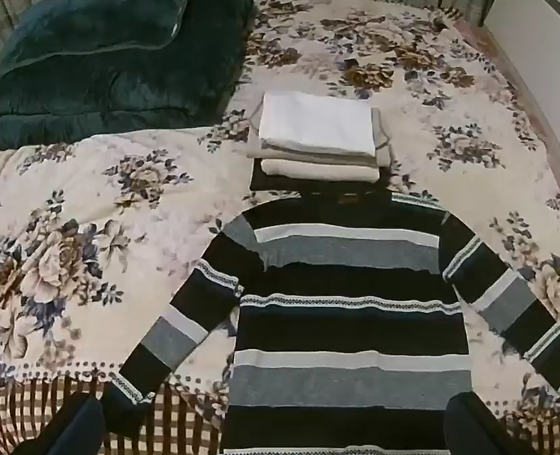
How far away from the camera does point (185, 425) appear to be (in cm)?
60.0

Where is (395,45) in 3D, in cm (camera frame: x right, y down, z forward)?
(38.8, -62.5, 125.5)

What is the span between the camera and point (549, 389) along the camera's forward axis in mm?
627

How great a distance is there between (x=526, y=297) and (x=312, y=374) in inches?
19.20

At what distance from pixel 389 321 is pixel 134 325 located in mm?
479

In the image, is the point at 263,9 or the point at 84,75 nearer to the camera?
the point at 84,75

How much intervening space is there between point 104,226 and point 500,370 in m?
0.88

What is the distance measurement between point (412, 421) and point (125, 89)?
3.338 ft

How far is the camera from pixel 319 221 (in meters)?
0.86

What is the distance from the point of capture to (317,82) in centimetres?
112.8

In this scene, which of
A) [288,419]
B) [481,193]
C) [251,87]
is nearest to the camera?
[288,419]

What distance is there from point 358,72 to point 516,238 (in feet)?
2.18

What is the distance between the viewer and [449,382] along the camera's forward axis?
64.7 centimetres

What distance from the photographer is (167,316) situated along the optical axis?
71.7 centimetres

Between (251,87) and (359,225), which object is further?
(251,87)

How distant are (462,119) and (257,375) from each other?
0.88m

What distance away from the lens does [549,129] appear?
1.09 meters

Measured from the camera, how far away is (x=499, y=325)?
0.71 meters

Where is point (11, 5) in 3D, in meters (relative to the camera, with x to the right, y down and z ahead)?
(-1.288, -1.127, 1.453)

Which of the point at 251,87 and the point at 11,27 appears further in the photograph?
the point at 11,27

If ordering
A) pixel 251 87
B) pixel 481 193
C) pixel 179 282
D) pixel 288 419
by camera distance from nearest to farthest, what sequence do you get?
pixel 288 419 → pixel 179 282 → pixel 481 193 → pixel 251 87

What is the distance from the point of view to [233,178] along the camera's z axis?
94.2 centimetres

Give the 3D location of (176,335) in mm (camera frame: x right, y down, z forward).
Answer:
(-186, 191, 693)
